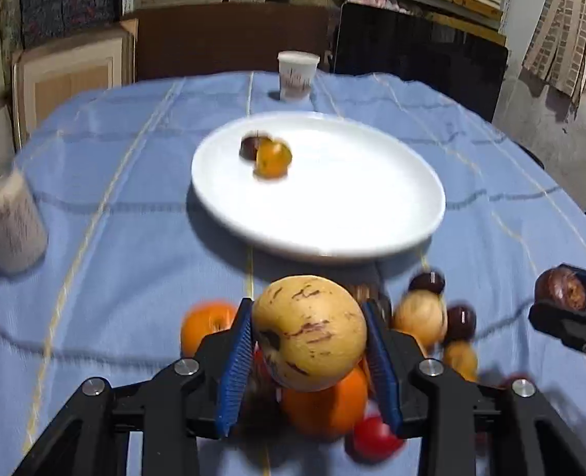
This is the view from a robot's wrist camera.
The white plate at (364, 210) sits 0.308 m from the camera.
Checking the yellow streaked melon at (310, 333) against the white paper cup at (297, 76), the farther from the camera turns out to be the white paper cup.
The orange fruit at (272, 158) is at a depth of 0.312 m.
